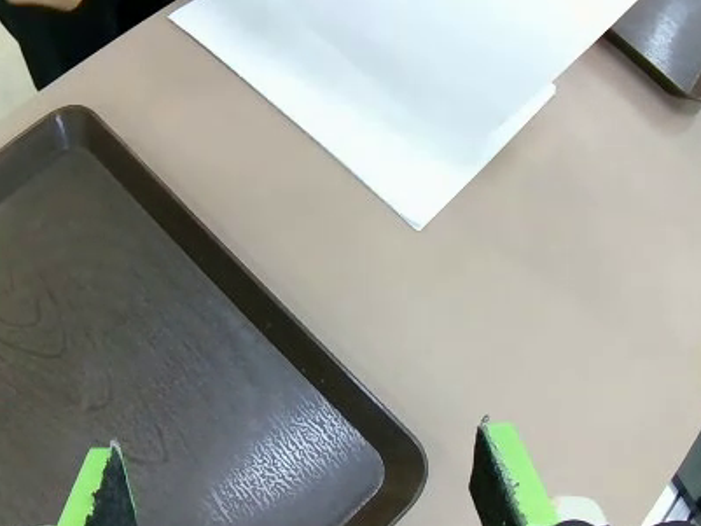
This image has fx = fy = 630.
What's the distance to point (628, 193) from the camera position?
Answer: Around 21.2 in.
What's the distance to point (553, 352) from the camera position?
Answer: Around 18.4 in.
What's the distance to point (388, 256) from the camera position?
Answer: Around 18.7 in.
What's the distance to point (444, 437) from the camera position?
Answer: Around 16.9 in.
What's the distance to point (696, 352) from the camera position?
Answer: Around 19.3 in.
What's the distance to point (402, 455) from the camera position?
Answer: Around 15.9 in.
